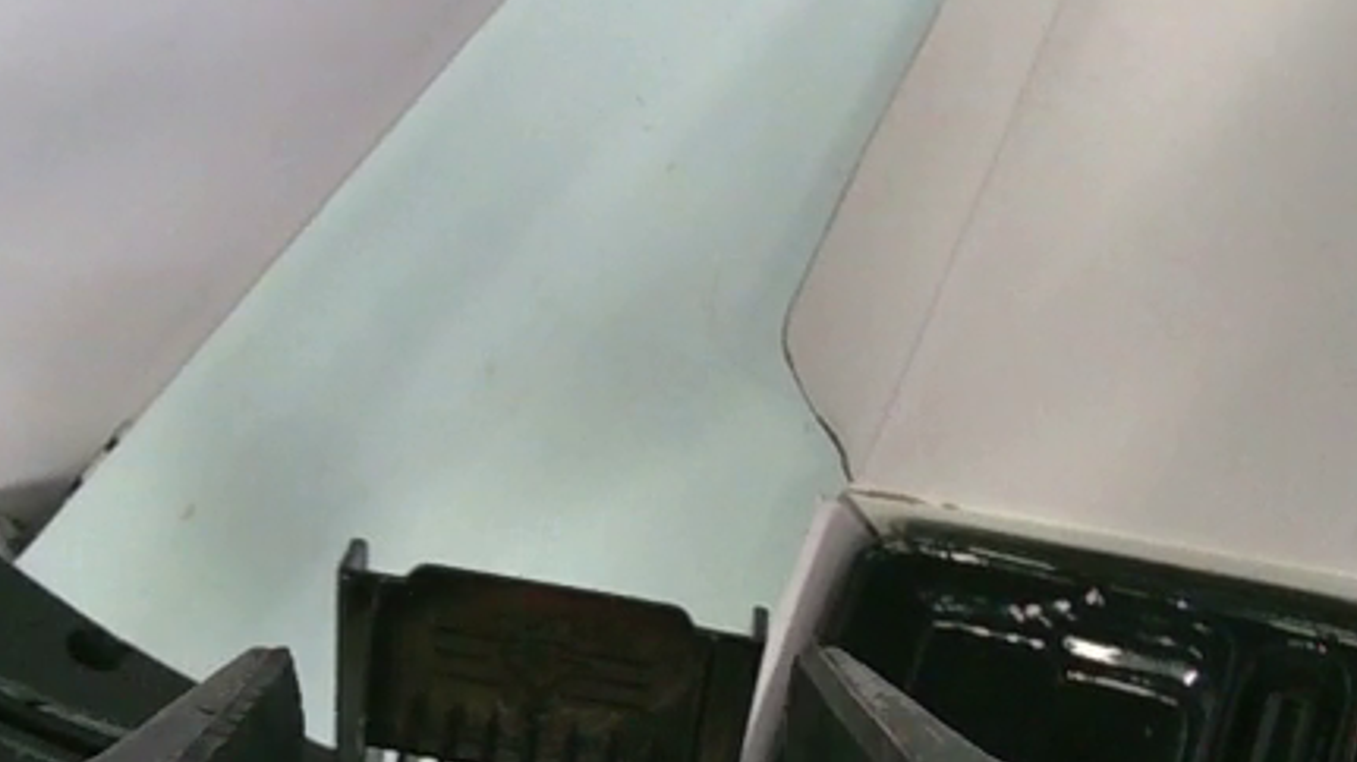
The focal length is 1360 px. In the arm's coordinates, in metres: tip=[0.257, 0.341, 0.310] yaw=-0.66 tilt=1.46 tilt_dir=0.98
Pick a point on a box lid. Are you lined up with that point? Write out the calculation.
Box lid: pixel (1336, 288)
Where the gripper would land if it went straight down: (573, 702)
Gap right in the picture ≈ 0.115 m
Gap up in the picture ≈ 0.182 m
Picture right, in the arm's axes = (cos(yaw), sin(yaw)) = (cos(-0.66), sin(-0.66)) = (0.790, -0.613)
Picture up, in the arm's axes = (-sin(yaw), cos(yaw)) = (0.613, 0.790)
Move = gap right × picture right + gap up × picture up = 0.115 × (0.790, -0.613) + 0.182 × (0.613, 0.790) = (0.202, 0.073) m
Target = tip + move = (0.257, 0.341) + (0.202, 0.073) = (0.459, 0.414) m
Length of the move = √(0.202² + 0.073²) = 0.215 m
Lined up (within 0.02 m)? 0.215 ≥ 0.02, so no
